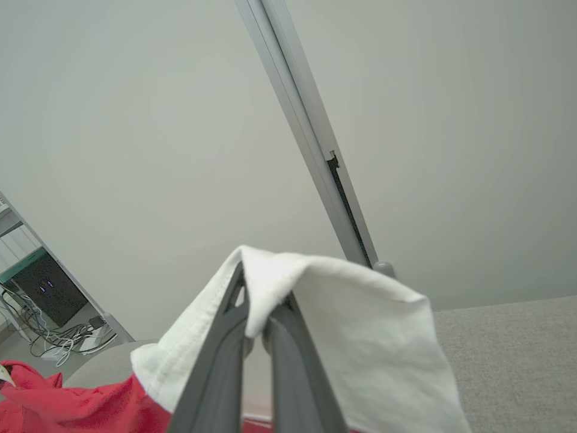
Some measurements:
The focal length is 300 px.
Input: camera to point (428,168) distance pls
[millimeters] Roughly is fine.
Output: 552
Input: Roughly how far is point (476,317) from point (545,417) in the actual scene (millimeters)? Roughly is fine.
Output: 119
Input: Could you estimate how far point (550,118) is from the camera (millimeters)? Roughly is fine.
Output: 471
Input: So how far away from us is point (365,240) in this picture (millimeters)? Roughly is fine.
Output: 654
Input: I'd like the distance from the camera to point (490,116). [millimeters] Roughly is fine.
Output: 490
Input: How far are point (550,118) and point (365,240) from each other (millimeters)? Roughly is fine.
Output: 352
Input: Point (525,42) and point (428,168): distance (millimeters)? Roughly is fine.
Output: 213
